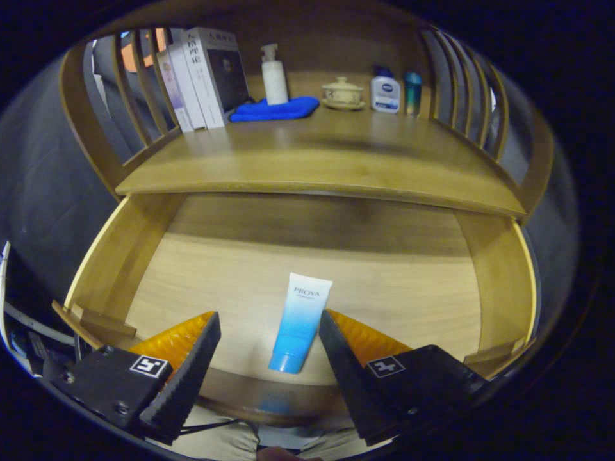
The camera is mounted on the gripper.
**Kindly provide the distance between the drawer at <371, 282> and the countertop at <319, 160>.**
15.7 centimetres

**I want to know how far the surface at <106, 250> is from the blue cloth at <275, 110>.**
34.3 centimetres

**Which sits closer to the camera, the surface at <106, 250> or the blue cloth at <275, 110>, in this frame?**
The surface at <106, 250>

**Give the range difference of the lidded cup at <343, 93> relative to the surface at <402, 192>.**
13.7 centimetres

